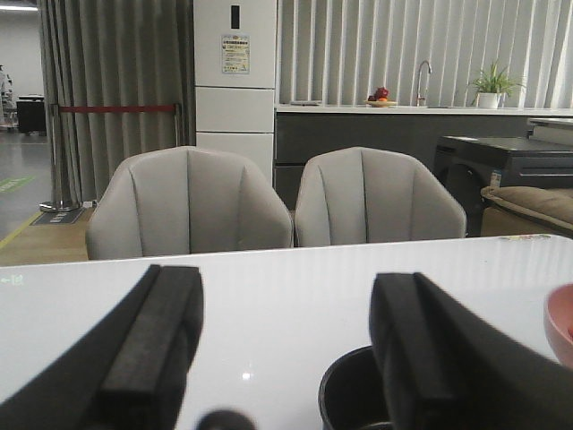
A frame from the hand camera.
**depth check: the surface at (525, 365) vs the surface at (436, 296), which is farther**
surface at (436, 296)

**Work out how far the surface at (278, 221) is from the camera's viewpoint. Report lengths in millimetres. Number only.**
1102

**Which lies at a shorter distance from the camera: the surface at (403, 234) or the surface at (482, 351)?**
surface at (482, 351)

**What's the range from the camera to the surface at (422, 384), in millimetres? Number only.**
81

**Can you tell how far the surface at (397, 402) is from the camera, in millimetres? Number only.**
89

